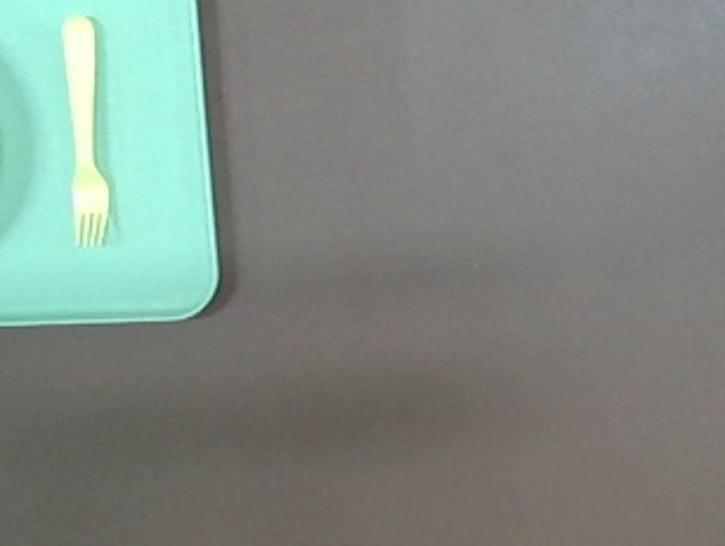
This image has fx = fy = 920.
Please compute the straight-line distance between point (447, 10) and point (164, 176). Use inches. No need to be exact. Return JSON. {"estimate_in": 9}
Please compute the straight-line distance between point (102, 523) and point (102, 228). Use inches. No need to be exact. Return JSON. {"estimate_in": 9}
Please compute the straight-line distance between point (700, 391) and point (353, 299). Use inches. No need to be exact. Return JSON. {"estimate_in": 10}
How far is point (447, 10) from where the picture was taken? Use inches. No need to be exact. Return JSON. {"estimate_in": 24}
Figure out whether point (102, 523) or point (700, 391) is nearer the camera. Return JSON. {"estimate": "point (700, 391)"}
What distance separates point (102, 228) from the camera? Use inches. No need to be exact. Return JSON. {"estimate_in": 27}
